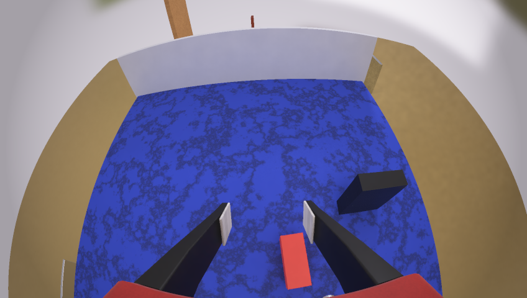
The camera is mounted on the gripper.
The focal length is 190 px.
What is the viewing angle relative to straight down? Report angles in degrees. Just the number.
37
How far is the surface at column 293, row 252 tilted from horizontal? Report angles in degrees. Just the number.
0
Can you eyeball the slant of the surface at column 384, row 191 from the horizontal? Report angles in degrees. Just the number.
90
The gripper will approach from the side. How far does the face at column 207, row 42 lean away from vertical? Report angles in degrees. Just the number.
0
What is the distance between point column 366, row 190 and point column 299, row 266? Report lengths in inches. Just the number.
7.2
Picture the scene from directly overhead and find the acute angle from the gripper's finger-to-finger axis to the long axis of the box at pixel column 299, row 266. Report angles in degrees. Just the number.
85
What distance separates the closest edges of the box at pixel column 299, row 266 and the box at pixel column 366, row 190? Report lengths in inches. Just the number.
4.2
